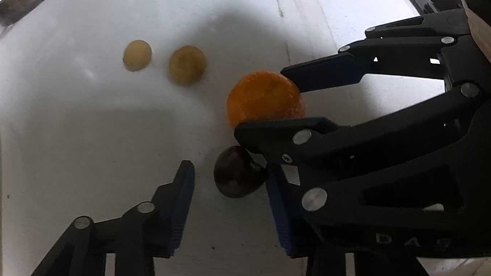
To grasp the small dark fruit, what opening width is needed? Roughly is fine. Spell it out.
Three centimetres

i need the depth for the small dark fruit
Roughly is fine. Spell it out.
Eleven centimetres

